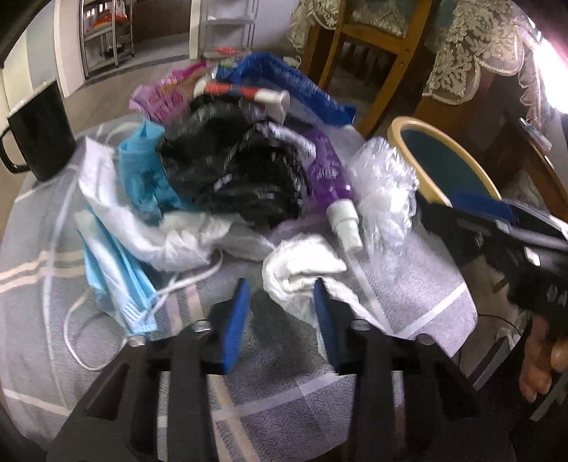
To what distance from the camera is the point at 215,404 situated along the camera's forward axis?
0.299 feet

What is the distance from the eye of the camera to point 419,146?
0.319 m

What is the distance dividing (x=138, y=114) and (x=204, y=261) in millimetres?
263

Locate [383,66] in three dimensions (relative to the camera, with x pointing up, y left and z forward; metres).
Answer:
(1.212, -0.745, 1.117)

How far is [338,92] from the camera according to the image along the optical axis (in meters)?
0.979

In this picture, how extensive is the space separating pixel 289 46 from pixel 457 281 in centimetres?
181.8

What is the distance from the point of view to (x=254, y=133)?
10.0cm

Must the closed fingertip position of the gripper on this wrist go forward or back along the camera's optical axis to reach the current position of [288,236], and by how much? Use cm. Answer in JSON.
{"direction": "forward", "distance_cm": 3.2}

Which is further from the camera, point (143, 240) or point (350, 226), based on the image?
point (350, 226)

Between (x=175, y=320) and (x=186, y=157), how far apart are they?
9.5cm

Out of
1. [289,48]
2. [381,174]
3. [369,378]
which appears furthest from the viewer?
[289,48]

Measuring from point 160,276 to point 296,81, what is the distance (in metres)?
0.182

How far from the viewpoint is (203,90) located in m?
0.129

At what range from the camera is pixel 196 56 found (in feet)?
3.596

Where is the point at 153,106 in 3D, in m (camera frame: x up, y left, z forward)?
(0.109, 0.111, 0.141)

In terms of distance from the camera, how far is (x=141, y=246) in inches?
4.02

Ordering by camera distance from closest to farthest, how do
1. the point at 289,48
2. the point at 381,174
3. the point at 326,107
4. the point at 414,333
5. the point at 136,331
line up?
1. the point at 136,331
2. the point at 414,333
3. the point at 381,174
4. the point at 326,107
5. the point at 289,48

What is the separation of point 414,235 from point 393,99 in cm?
44.9

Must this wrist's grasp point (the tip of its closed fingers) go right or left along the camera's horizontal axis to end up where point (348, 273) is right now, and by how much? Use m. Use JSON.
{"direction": "right", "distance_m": 0.049}

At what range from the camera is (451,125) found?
0.320 m

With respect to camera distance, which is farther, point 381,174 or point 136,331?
point 381,174

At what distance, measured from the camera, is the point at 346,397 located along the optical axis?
0.336 feet

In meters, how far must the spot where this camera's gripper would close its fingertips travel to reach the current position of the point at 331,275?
0.039

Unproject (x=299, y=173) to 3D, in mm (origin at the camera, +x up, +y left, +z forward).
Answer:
(34, -10, 121)

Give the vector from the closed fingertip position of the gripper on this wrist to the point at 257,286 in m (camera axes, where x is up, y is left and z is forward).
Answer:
(0.000, 0.015, 0.007)

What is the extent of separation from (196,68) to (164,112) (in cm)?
6.5

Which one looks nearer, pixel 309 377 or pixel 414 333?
pixel 309 377
